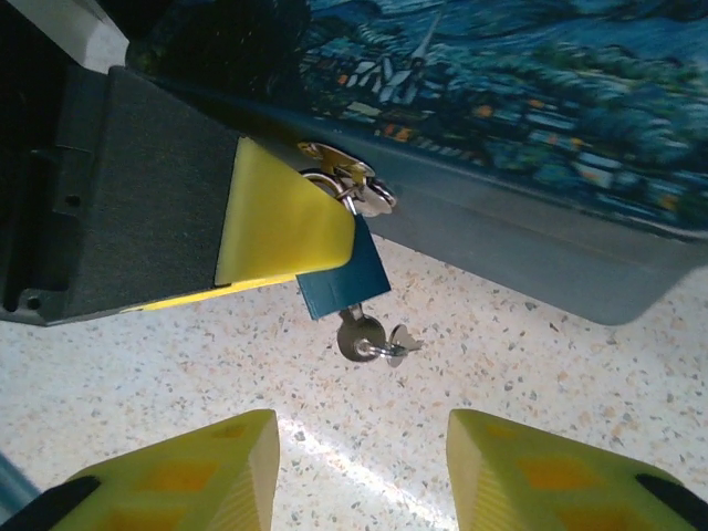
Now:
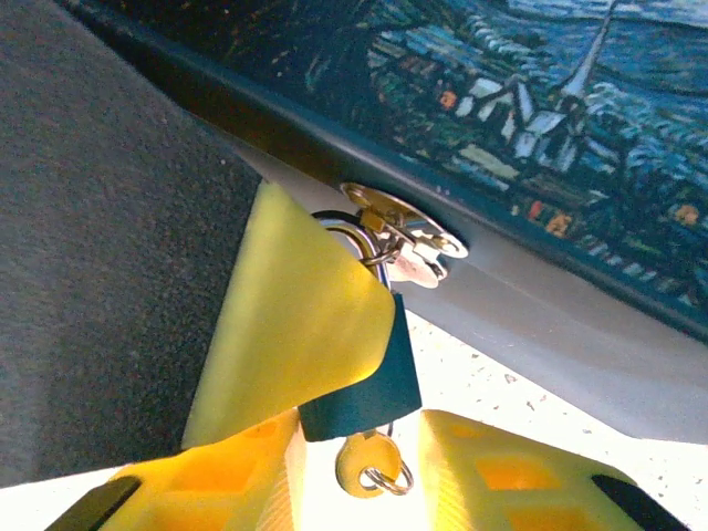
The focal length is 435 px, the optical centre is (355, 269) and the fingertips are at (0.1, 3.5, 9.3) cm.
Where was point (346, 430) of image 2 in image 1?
[336, 305]
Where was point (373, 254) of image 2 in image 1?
[340, 192]
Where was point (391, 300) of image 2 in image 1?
[349, 215]
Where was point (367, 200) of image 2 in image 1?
[318, 153]
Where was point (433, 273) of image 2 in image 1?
[386, 201]
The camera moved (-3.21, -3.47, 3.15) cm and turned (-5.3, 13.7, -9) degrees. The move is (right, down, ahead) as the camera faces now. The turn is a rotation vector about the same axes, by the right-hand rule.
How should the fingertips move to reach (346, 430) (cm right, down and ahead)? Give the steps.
Match in image 1: (336, 305)
Lens distortion: small
Corrected for the turn = (336, 305) rotated by (5.3, -13.7, 9) degrees = (227, 253)
Disparity in y = 253 - 430 = -177 px
Pixels from centre = 253 - 269 = -16 px
Depth = (focal length * move down - pixels from centre * move ahead) / disparity = (435 * (-3.47) - (-16) * 3.15) / (-177) = (-1509.45 - (-50.4)) / (-177) = -1459.05 / (-177) = 8.2 cm
Right of the camera = (x - centre x) * depth / focal length = (346 - 355) * 8.2 / 435 = -0.2 cm
Down from the camera = (y - centre y) * depth / focal length = (430 - 269) * 8.2 / 435 = 3.0 cm
From the fingertips = (right, down, depth) - fingertips = (-0.2, 3.0, 8.2) - (0.1, 3.5, 9.3) = (-0.3, -0.5, -1.1) cm
Between the fingers? yes
